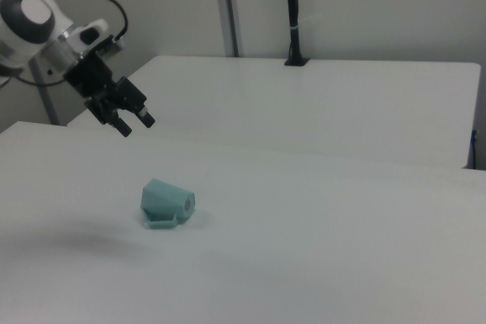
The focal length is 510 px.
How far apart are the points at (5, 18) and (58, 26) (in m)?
0.12
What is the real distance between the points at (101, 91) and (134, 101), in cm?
7.7
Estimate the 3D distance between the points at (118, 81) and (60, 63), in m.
0.10
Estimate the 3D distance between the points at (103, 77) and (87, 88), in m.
0.03
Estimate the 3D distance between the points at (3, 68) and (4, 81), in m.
0.04
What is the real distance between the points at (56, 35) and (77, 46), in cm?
3.8
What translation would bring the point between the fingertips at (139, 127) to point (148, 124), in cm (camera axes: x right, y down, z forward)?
2.4, -0.2, -4.2
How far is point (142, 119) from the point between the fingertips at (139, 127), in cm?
5.2
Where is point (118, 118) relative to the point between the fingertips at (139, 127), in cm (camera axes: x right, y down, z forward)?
-4.4, -2.1, 2.3
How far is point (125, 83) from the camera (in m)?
0.92
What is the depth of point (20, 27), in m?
0.78
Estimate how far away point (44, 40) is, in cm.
82.0
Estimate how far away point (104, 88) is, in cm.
94.3
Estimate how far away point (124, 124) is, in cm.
103.7
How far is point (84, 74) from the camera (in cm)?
91.8
